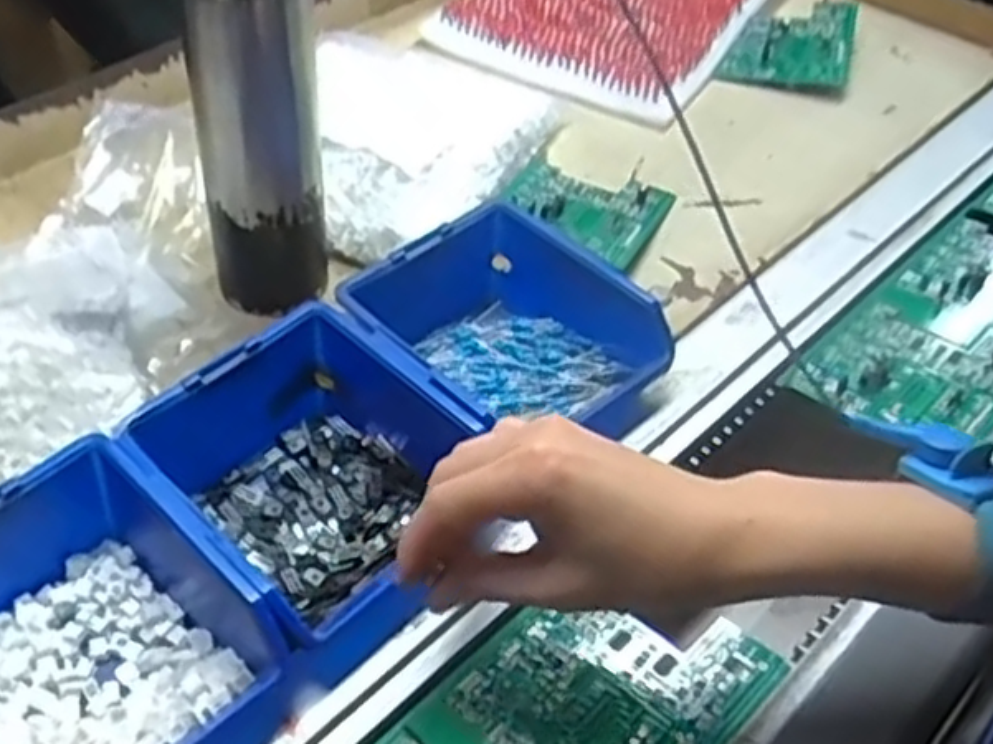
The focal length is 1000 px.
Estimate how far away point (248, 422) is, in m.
0.412
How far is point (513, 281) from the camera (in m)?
0.478
